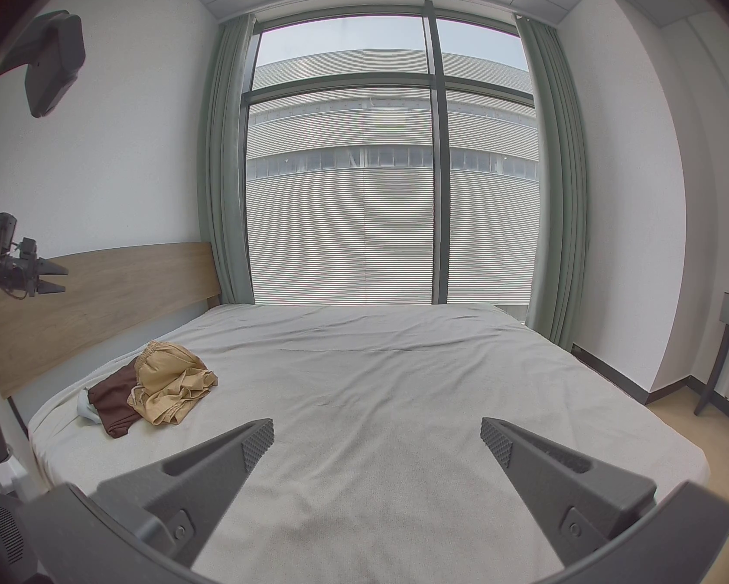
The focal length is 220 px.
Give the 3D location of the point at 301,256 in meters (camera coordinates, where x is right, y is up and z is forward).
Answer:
(-0.455, 0.257, 1.594)

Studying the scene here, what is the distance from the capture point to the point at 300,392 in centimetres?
57.6

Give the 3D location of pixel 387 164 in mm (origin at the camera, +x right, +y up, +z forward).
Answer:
(153, 892, 1456)

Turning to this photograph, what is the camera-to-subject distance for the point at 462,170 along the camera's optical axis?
52.63 inches

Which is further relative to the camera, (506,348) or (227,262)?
(227,262)

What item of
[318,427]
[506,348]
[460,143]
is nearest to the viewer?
[318,427]

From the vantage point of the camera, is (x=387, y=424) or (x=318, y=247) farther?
(x=318, y=247)

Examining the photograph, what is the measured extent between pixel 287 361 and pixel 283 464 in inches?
16.63

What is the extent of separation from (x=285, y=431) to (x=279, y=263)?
136.0 centimetres

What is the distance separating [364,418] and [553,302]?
157.8 cm

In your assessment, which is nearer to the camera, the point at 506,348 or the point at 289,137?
the point at 506,348

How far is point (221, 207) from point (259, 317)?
832 millimetres

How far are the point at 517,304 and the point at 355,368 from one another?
54.64 inches

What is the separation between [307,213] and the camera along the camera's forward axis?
5.053 feet

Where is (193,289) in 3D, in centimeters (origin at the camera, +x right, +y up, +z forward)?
(-112.6, 3.5, 127.4)

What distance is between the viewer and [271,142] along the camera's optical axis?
1.461 metres

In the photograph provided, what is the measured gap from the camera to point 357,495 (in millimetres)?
283

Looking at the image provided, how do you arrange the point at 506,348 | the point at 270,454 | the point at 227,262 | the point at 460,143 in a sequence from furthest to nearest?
the point at 227,262, the point at 460,143, the point at 506,348, the point at 270,454

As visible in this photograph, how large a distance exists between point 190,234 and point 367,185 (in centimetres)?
130.2

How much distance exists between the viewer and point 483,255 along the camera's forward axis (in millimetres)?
1423

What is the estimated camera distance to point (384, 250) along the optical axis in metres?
1.569

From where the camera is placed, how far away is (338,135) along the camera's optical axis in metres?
1.430

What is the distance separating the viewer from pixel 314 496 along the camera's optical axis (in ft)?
0.928
